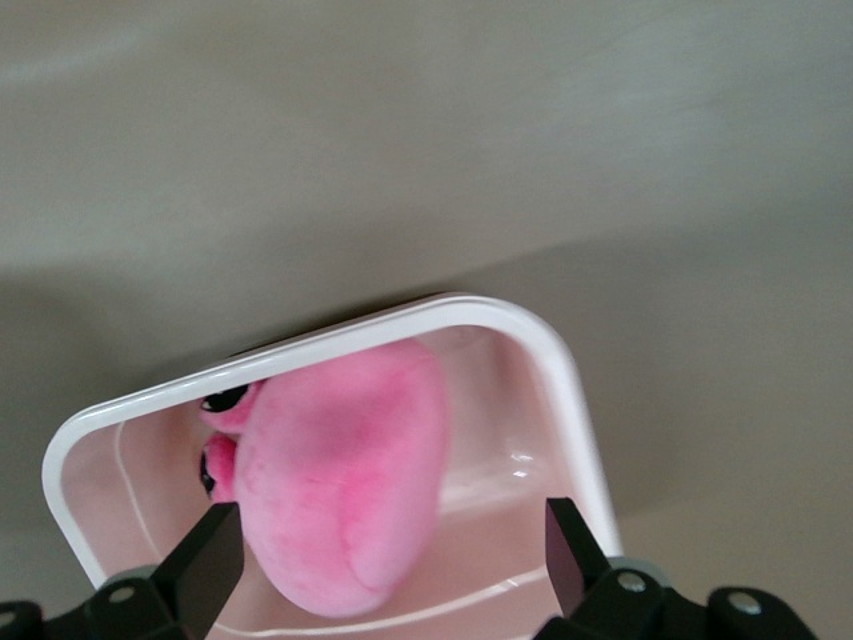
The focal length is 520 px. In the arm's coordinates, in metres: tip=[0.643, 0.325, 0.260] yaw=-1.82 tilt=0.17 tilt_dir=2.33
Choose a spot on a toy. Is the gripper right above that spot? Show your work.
Toy: at (327, 450)
Spot straight below the gripper: (442, 312)
Offset right in the picture ≈ -0.058 m
Offset up in the picture ≈ -0.045 m
Picture right, in the arm's axes = (cos(yaw), sin(yaw)) = (cos(-1.82), sin(-1.82)) = (-0.247, -0.969)
Picture up, in the arm's axes = (-sin(yaw), cos(yaw)) = (0.969, -0.247)
Move = offset right × picture right + offset up × picture up = -0.058 × (-0.247, -0.969) + (-0.045) × (0.969, -0.247) = (-0.029, 0.067) m
Goal = tip + move = (0.643, 0.325) + (-0.029, 0.067) = (0.614, 0.392) m
Distance to move = √((-0.029)² + 0.067²) = 0.073 m
Lined up (within 0.02 m)? 0.073 ≥ 0.02, so no
